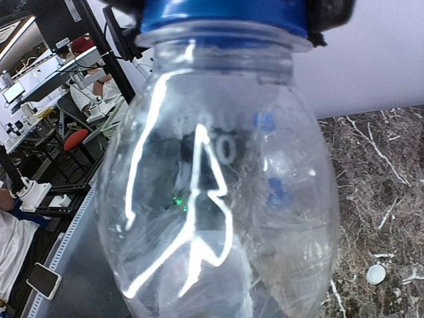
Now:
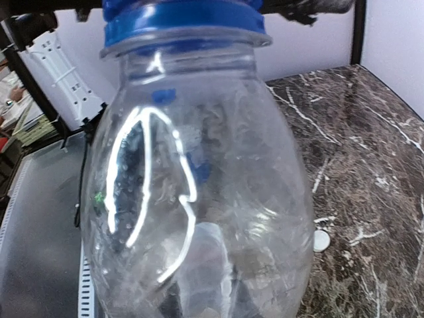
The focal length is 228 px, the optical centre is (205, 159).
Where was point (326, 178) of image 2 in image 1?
[393, 217]
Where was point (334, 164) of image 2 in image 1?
[402, 205]
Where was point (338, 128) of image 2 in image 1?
[411, 169]
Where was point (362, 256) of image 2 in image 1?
[410, 296]
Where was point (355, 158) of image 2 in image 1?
[421, 201]
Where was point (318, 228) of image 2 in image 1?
[378, 263]
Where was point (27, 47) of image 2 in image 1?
[135, 58]
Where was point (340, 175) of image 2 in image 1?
[406, 216]
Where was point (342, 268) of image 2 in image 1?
[391, 304]
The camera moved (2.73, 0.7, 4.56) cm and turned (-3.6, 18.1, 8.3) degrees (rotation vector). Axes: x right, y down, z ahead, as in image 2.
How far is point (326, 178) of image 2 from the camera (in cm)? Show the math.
Same point in image 1: (393, 217)
Lens distortion: too large to triangulate
Estimated depth: about 36.8 cm
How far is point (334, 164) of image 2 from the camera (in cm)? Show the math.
Same point in image 1: (402, 205)
Lens distortion: too large to triangulate
Estimated depth: about 38.2 cm
